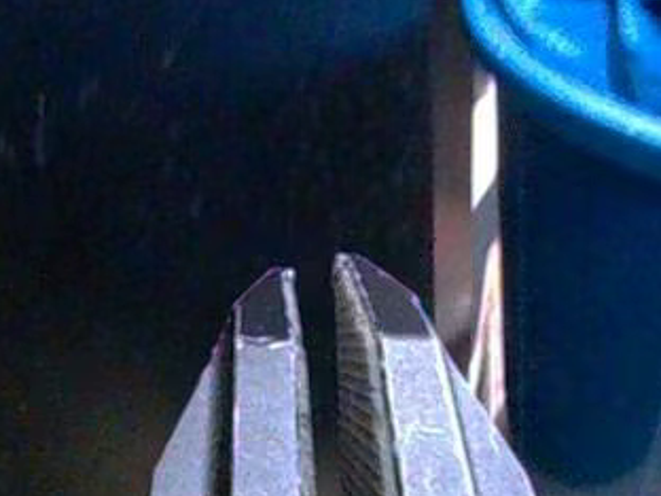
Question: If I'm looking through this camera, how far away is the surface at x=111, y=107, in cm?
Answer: 18.6

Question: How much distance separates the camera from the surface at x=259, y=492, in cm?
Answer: 7.4

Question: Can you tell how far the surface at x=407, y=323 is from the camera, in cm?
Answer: 9.3

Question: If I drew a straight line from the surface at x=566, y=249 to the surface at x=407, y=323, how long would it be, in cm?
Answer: 26.8

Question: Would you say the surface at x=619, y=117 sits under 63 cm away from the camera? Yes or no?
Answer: Yes

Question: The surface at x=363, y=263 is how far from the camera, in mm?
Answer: 106

